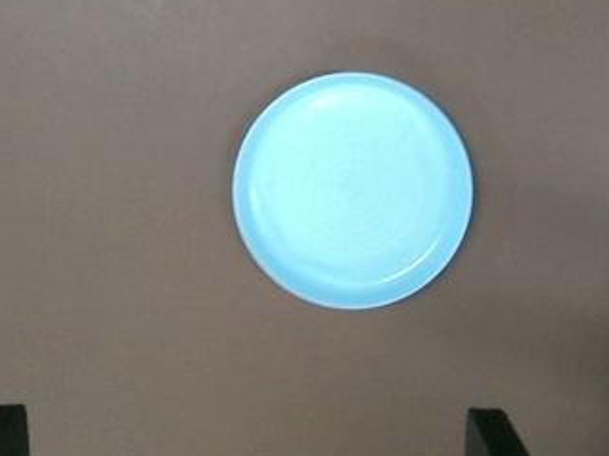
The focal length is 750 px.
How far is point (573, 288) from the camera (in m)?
0.585
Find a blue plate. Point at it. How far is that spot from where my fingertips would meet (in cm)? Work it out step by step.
Where the fingertips would meet: pixel (246, 450), depth ≈ 16.4 cm
Blue plate: pixel (353, 190), depth ≈ 59.3 cm
Ahead = object depth - fingertip depth = 59.3 - 16.4 = 42.9 cm
Right of the fingertips ≈ 5.8 cm
Down from the fingertips ≈ -4.5 cm
Distance = √(ahead² + right² + down²) = √(42.9² + 5.8² + (-4.5)²) = 43.5 cm
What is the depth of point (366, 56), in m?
0.590
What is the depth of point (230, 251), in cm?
61.9
